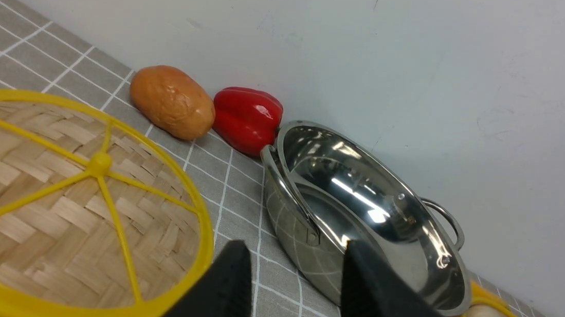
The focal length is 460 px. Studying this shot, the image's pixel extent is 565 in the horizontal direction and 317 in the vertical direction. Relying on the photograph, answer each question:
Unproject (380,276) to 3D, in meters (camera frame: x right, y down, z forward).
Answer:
(0.020, 0.024, 0.094)

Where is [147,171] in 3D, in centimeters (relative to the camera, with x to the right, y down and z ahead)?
(-10.8, 1.0, 37.3)

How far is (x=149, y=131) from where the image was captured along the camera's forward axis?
46.8 cm

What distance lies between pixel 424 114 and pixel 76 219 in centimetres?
45.2

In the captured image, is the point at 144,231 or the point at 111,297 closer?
the point at 111,297

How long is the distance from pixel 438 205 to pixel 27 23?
53.9 cm

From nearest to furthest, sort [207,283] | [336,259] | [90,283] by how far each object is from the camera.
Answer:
[207,283] → [90,283] → [336,259]

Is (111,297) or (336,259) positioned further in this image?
(336,259)

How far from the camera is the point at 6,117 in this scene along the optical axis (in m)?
0.328

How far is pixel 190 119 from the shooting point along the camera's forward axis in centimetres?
46.2

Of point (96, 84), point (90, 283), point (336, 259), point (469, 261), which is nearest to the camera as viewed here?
point (90, 283)

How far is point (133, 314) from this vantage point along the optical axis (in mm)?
282

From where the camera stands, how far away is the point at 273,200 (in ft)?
1.413

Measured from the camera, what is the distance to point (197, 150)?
1.624ft

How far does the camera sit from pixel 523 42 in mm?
555

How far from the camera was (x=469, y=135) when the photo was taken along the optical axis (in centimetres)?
62.6

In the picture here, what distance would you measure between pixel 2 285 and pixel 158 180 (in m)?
0.147

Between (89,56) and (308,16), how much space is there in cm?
24.1

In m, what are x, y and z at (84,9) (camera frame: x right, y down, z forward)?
(-0.213, -0.161, 0.507)

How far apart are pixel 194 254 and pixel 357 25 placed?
327 millimetres

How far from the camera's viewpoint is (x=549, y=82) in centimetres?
58.8

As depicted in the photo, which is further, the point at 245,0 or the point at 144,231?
the point at 245,0

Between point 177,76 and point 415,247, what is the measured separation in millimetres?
360
